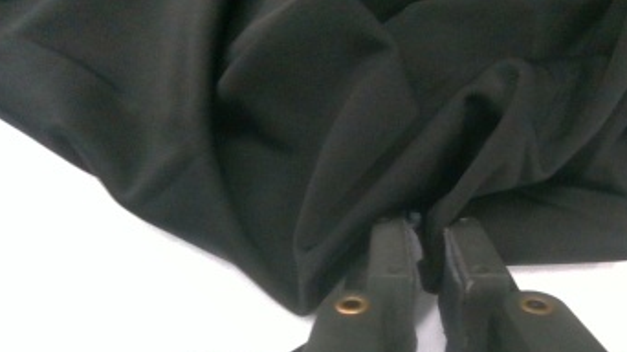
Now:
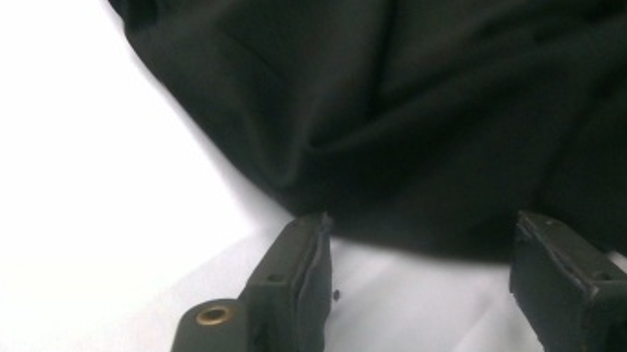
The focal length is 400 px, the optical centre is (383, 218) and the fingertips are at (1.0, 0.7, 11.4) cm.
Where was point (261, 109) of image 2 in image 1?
[93, 125]
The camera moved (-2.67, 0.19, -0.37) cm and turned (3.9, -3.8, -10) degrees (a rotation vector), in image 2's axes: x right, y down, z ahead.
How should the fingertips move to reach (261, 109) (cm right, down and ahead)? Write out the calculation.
In image 1: (93, 125)
Lens distortion: small
Without the rotation = (93, 125) rotated by (-3.9, 3.8, 10) degrees = (153, 113)
Shift in x = 153 - 261 = -108 px
Pixels from centre = 153 - 383 = -230 px
Depth = (focal length · move right - pixels from centre · move ahead) / shift = (400 · (-2.67) - (-230) · (-0.37)) / (-108) = (-1068 - 85.1) / (-108) = -1153.1 / (-108) = 10.7 cm
Right of the camera = (x - centre x) · depth / focal length = (261 - 383) · 10.7 / 400 = -3.3 cm
Down from the camera = (y - centre y) · depth / focal length = (109 - 218) · 10.7 / 400 = -2.9 cm
Offset = (right, down, depth) - fingertips = (-3.3, -2.9, 10.7) - (1.0, 0.7, 11.4) = (-4.3, -3.6, -0.7) cm
Would closing now pinch that exact spot? no
